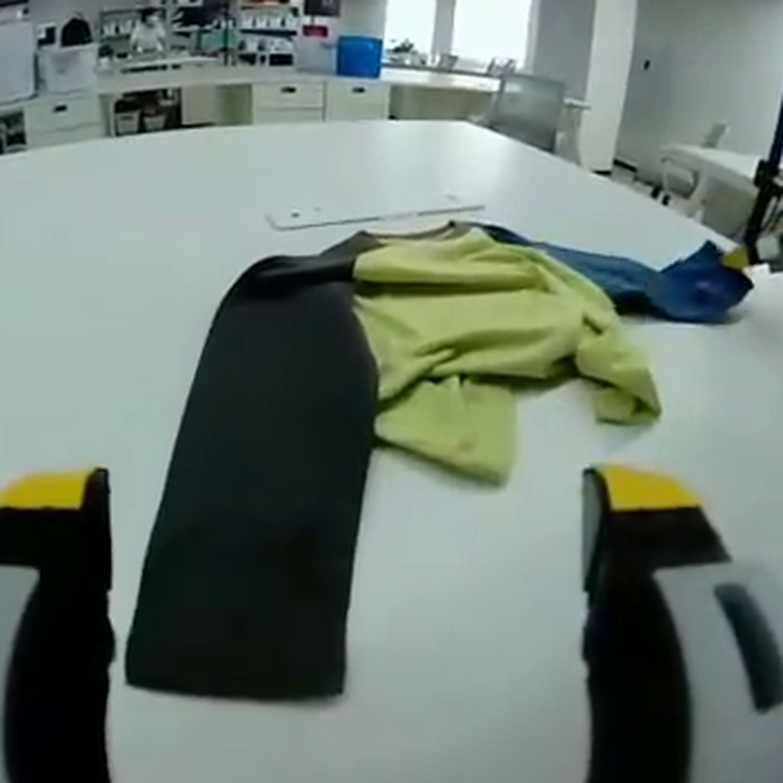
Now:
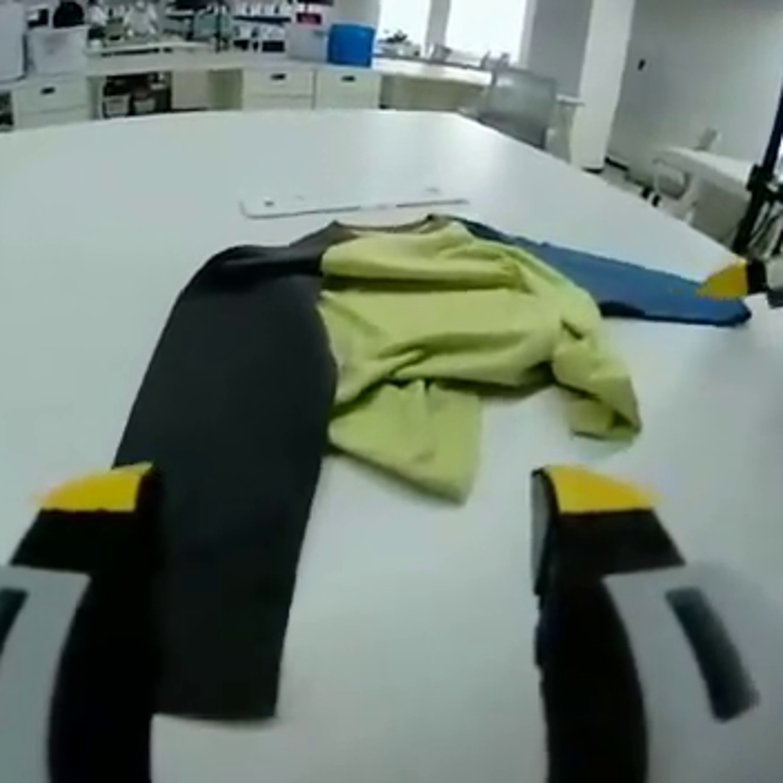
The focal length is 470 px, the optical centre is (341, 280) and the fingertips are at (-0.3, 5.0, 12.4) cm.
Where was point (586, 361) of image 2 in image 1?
[607, 354]
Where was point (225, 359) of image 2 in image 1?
[270, 363]
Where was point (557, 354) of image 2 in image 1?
[580, 348]
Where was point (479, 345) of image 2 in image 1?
[507, 342]
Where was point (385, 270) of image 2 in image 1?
[415, 275]
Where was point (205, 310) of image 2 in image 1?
[246, 318]
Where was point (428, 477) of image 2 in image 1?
[470, 464]
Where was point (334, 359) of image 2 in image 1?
[374, 359]
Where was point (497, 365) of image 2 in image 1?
[525, 360]
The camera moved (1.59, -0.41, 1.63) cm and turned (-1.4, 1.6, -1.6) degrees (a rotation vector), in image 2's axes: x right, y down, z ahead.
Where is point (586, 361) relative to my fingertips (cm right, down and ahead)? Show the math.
In image 1: (607, 354)
Lens distortion: too large to triangulate
Depth ≈ 28.1 cm
Right of the camera ≈ 16.3 cm
Down from the camera ≈ 5.4 cm
Offset = (right, down, depth) - fingertips = (16.3, 5.4, 28.1) - (-0.3, 5.0, 12.4) = (16.6, 0.4, 15.7) cm
Between the fingers? no
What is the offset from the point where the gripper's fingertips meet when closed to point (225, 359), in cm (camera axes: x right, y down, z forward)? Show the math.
In image 1: (270, 363)
Lens distortion: small
Without the rotation = (270, 363) rotated by (1.4, -1.6, 1.6) degrees = (255, 349)
Shift in x = 255 - 225 = 30 px
Pixels from centre = 255 - 341 = -86 px
Depth = (focal length × move right - pixels from centre × move ahead) / shift = (470 × 1.59 - (-86) × 1.63) / 30 = (747.3 - (-140.18)) / 30 = 887.48 / 30 = 29.6 cm
Right of the camera ≈ -7.6 cm
Down from the camera ≈ 5.1 cm
Offset = (right, down, depth) - fingertips = (-7.6, 5.1, 29.6) - (-0.3, 5.0, 12.4) = (-7.3, 0.1, 17.2) cm
Between the fingers? no
